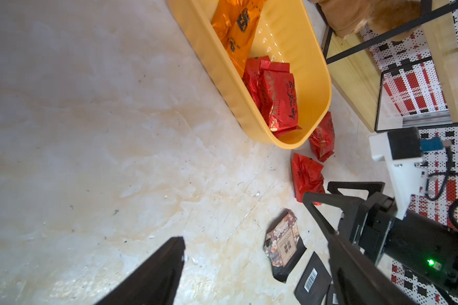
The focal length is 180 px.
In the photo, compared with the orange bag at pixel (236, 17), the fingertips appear lower.
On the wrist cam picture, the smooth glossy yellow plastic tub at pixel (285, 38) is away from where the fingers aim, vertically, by 10.2 centimetres up.
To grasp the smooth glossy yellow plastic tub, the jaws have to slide right.
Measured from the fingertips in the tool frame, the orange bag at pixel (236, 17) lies 2.5 centimetres left, 12.3 centimetres up and 22.3 centimetres forward.
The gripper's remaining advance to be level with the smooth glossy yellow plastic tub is 26.6 centimetres.
